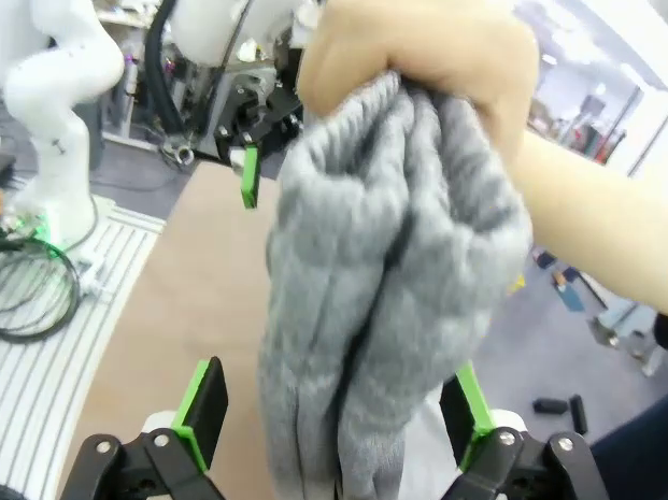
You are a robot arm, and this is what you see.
<question>How far into the scene is the point at x=510, y=395, counting from the camera? In centimetres, please. Format: JSON</question>
<answer>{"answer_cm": 180.2}</answer>
<question>What's the 3D distance the point at x=198, y=271 to the point at x=510, y=395? In centimetres, please. Format: JSON</question>
<answer>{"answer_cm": 182.2}</answer>
<question>Tell me the distance from the viewpoint to the point at x=556, y=314. In centimetres, please. Format: JSON</question>
<answer>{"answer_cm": 258.9}</answer>
<question>If I'm looking through this camera, how far away is the point at x=11, y=170? In centimetres, please. Format: JSON</question>
<answer>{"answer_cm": 70.4}</answer>
<question>I need the depth offset of the point at x=140, y=319 relative to the point at x=167, y=402, please. In centimetres, please. Format: JSON</question>
<answer>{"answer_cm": 6.8}</answer>
<question>Which one's further back, the point at x=602, y=387 or the point at x=198, y=271? Format: JSON</question>
<answer>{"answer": "point at x=602, y=387"}</answer>
<question>How far do you reckon the point at x=167, y=402 is from the point at x=140, y=319? In centimetres, please. Format: JSON</question>
<answer>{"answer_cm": 12.7}</answer>
<question>For the log: distance between the point at x=602, y=387 and the point at x=556, y=314? In centimetres, please. Format: JSON</question>
<answer>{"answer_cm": 68.3}</answer>
